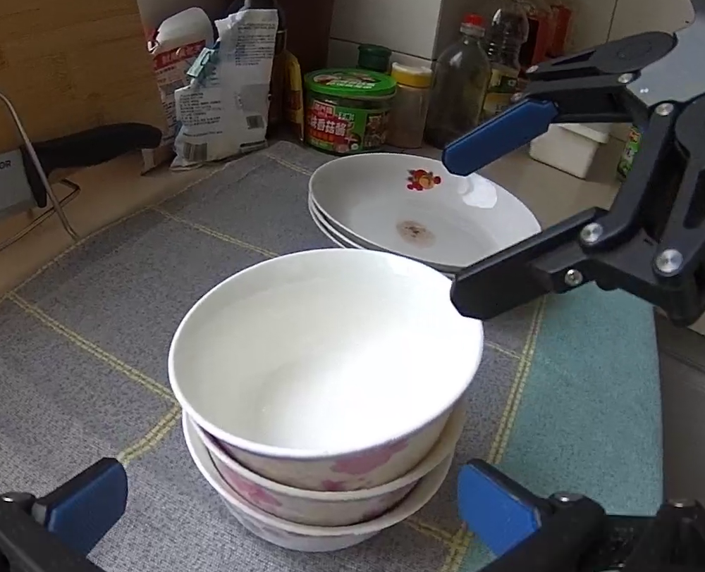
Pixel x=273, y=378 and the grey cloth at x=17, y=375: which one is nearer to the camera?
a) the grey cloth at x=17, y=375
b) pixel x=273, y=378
b)
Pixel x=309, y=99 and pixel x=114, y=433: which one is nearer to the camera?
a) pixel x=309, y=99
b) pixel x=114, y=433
b)
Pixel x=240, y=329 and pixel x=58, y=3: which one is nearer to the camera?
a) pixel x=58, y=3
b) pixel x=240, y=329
b)
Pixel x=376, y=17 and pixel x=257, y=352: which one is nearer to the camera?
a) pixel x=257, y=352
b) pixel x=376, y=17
a)
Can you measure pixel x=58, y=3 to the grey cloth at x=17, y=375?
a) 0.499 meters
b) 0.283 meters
b)
